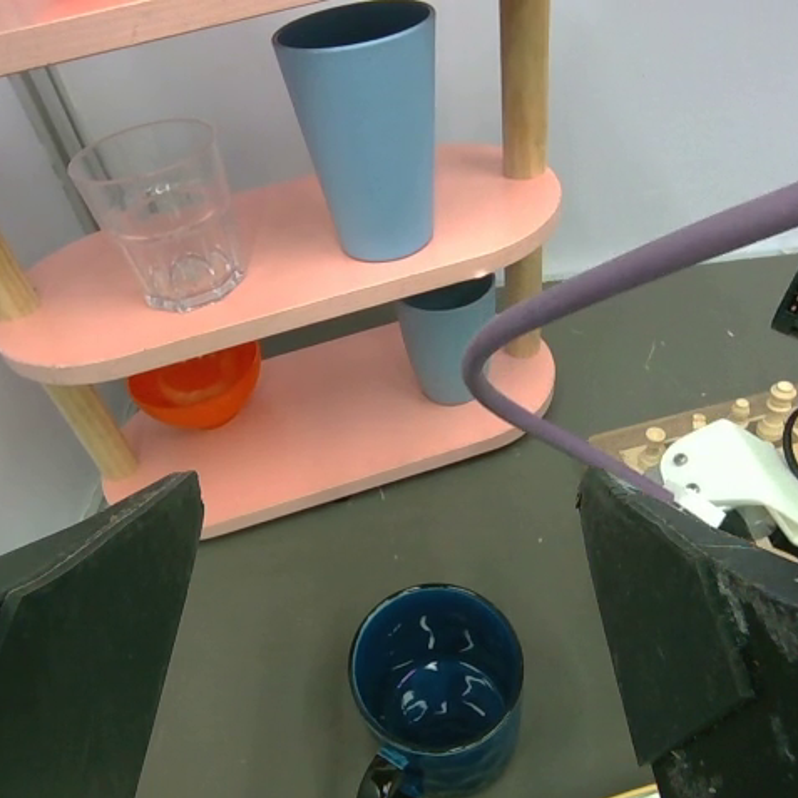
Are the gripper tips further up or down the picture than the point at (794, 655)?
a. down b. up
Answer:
b
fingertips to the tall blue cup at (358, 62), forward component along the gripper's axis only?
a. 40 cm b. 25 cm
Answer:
b
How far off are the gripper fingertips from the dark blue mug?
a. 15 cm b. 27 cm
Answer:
b
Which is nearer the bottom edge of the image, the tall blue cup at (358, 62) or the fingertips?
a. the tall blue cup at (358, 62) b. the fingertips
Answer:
b
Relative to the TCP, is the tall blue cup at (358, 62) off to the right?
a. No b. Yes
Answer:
a
